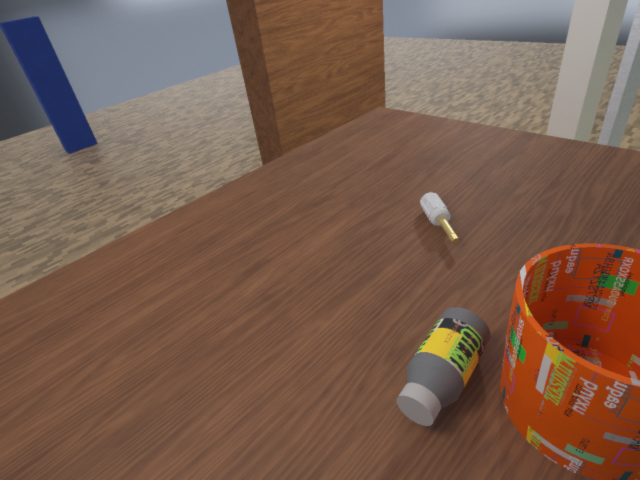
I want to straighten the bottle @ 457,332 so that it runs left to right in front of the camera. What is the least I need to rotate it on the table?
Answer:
52°
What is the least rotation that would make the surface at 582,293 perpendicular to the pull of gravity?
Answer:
88°
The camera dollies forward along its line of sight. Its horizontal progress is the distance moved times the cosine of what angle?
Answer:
36°
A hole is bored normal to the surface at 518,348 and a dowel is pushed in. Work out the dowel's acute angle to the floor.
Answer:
2°
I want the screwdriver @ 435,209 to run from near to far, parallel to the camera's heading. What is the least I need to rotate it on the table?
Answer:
1°
